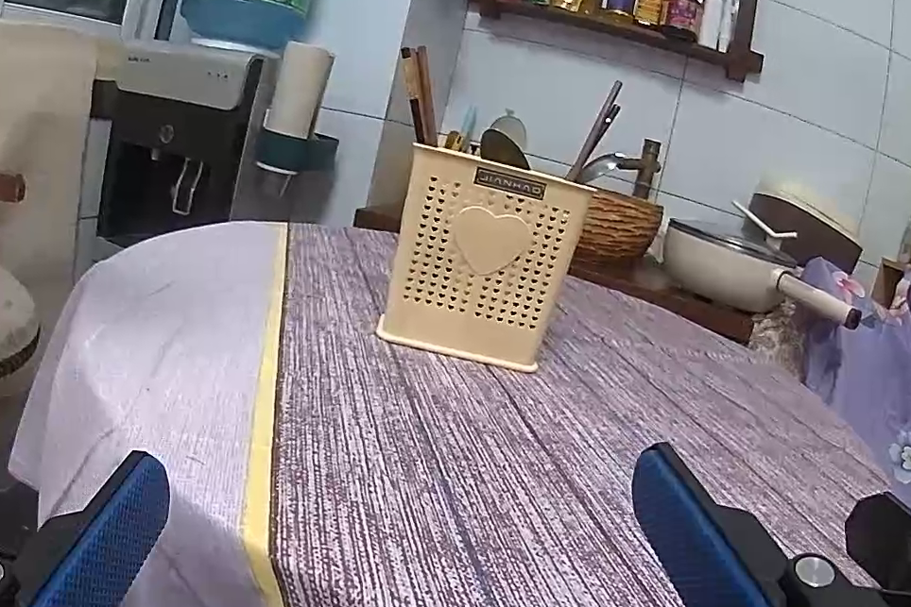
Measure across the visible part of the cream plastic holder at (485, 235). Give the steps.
Actual size ≈ 12.8 cm
Edge pixels: (399, 241), (563, 278)
Apparent size = √((563 − 399)² + (278 − 241)²) = 168 px
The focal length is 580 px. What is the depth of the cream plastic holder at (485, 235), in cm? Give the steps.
Depth = focal length × actual size ÷ apparent size = 580 × 12.8 ÷ 168 = 44.2 cm
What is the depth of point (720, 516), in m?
0.08
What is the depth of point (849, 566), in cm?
23.3
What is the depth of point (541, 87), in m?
1.39
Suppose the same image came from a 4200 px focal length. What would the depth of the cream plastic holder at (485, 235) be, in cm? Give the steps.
Depth = focal length × actual size ÷ apparent size = 4200 × 12.8 ÷ 168 = 320.0 cm
